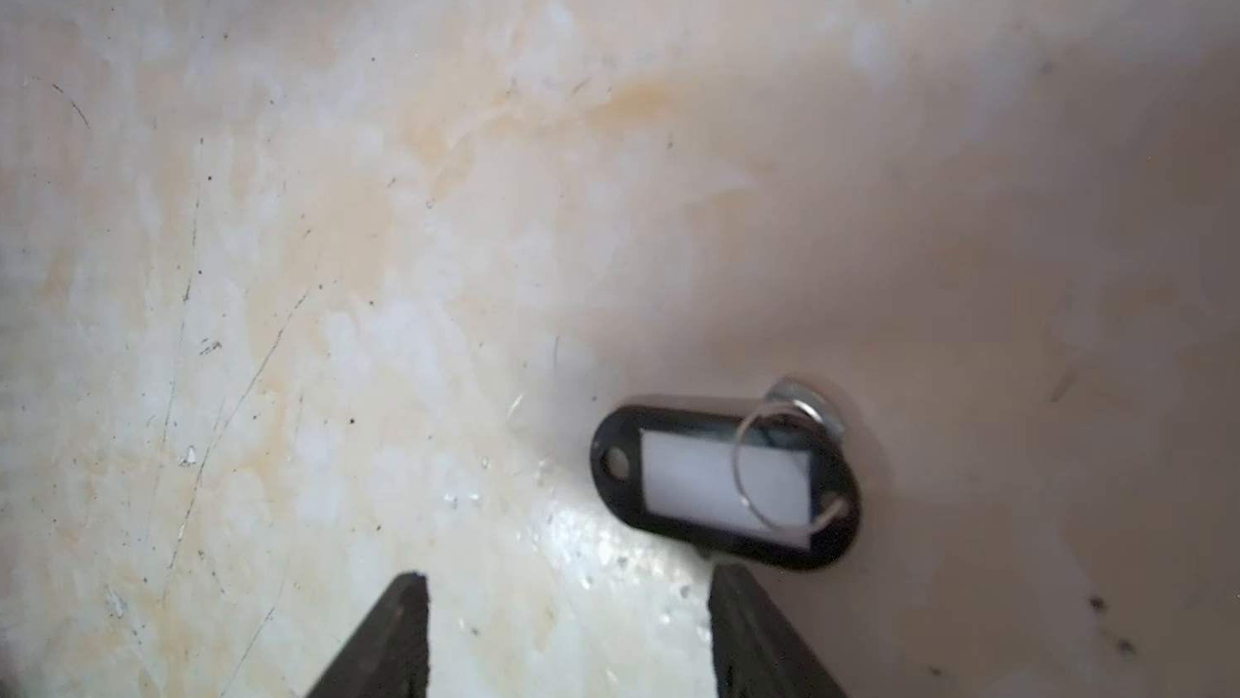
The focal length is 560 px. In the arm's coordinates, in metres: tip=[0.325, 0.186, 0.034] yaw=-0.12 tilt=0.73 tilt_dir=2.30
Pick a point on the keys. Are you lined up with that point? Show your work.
Keys: at (719, 485)
Where the gripper would land if lowered vertically: (623, 564)
Offset right in the image ~ 0.020 m
Offset up in the image ~ 0.020 m
Image right, in the arm's axes = (cos(yaw), sin(yaw)) = (cos(-0.12), sin(-0.12)) = (0.993, -0.120)
Image up, in the arm's axes = (-sin(yaw), cos(yaw)) = (0.120, 0.993)
Move = offset right * image right + offset up * image up = 0.020 * (0.993, -0.120) + 0.020 * (0.120, 0.993) = (0.022, 0.017) m
New position = tip + move = (0.325, 0.186) + (0.022, 0.017) = (0.347, 0.203) m
Distance to move = sqrt(0.022**2 + 0.017**2) = 0.028 m
Lined up (within 0.02 m)? 0.028 >= 0.02, so no
